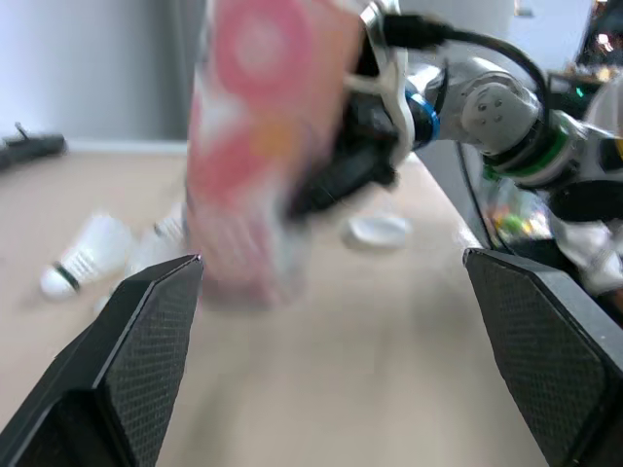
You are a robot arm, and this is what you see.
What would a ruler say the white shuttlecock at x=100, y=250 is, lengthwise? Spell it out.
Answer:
eighty-eight millimetres
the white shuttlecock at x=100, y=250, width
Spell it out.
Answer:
forty millimetres
